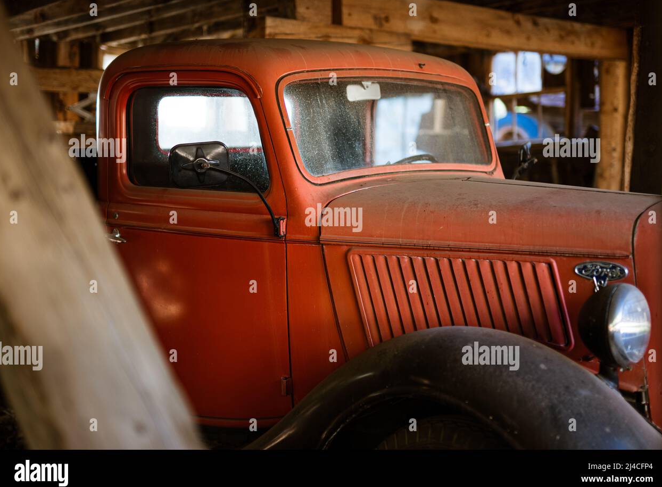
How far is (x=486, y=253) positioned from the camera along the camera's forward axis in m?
2.25

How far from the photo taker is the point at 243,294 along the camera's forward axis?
101 inches

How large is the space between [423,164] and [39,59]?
30.8ft

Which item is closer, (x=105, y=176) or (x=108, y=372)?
(x=108, y=372)

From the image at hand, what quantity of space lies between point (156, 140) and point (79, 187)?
5.30ft

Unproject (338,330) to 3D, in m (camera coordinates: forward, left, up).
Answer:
(2.45, -0.03, -0.32)

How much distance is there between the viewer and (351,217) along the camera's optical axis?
243cm

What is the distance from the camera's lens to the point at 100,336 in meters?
1.25

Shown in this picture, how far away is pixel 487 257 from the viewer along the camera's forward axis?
2.25 m

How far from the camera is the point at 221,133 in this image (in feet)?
8.78

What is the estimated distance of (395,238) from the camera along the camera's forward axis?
235 centimetres

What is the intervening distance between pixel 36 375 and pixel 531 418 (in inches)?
44.4

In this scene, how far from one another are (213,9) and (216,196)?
18.3ft

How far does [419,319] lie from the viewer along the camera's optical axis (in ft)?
7.71

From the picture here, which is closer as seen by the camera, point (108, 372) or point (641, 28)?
point (108, 372)

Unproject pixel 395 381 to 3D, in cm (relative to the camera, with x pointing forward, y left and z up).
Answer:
(186, -18, -38)

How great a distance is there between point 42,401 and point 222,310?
1404 mm

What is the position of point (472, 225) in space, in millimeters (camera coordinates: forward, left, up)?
(2275, -479, 61)

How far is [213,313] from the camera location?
104 inches

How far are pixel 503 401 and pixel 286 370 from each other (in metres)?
1.02
